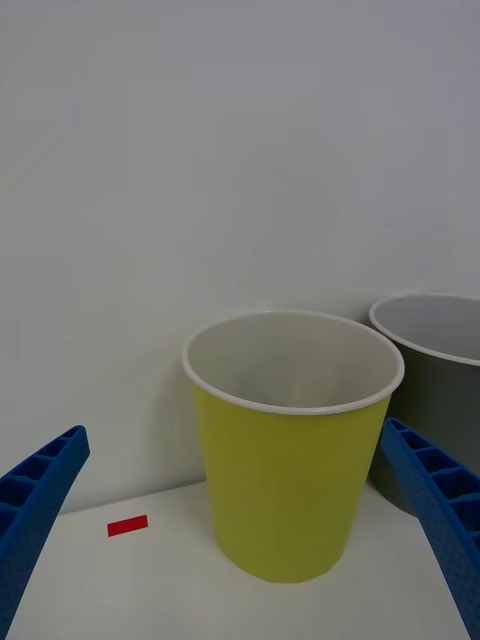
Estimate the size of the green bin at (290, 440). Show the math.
Actual size ≈ 28.2 cm
Edges: (227, 556), (310, 313)
Size in the image = sqrt((310 - 227)^2 + (556 - 313)^2) = 257 px
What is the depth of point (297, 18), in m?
0.377
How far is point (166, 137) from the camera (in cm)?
36.4
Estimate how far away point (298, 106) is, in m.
0.404
